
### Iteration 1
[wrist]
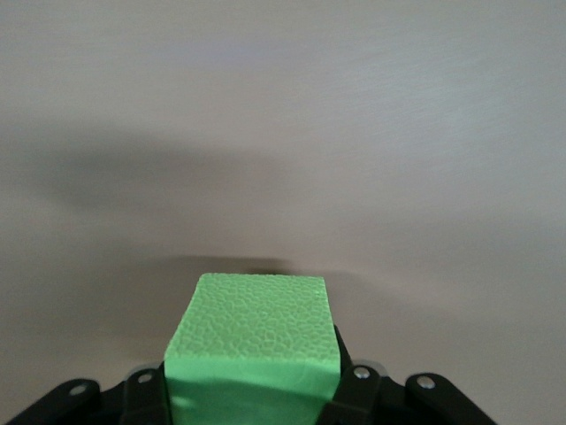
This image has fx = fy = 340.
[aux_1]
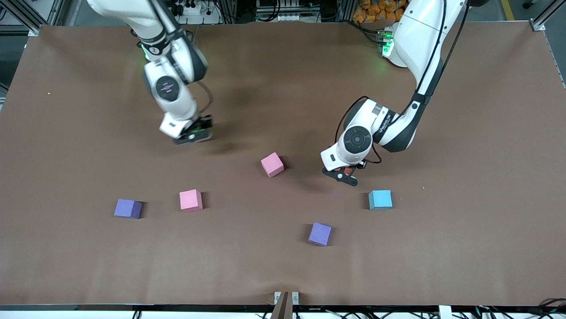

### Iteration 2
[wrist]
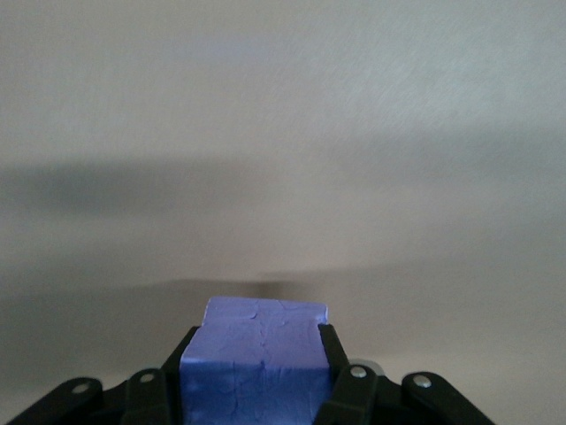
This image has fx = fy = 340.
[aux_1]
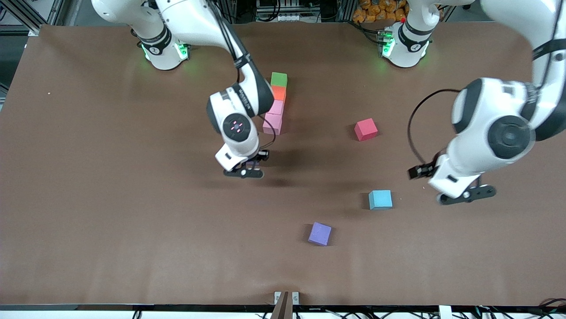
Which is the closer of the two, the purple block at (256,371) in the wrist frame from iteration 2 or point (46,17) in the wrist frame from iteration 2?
The purple block at (256,371) in the wrist frame from iteration 2 is closer to the camera.
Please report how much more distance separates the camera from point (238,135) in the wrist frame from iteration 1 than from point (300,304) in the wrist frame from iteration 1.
by 3.9 centimeters
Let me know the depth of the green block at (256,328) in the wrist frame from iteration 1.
It's 12.0 centimeters away.
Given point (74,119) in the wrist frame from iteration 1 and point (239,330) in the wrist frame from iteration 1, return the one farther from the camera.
It's point (74,119) in the wrist frame from iteration 1.
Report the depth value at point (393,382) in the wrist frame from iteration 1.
Close to 11.5 centimeters.
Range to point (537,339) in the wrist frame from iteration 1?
It's about 21.1 centimeters away.
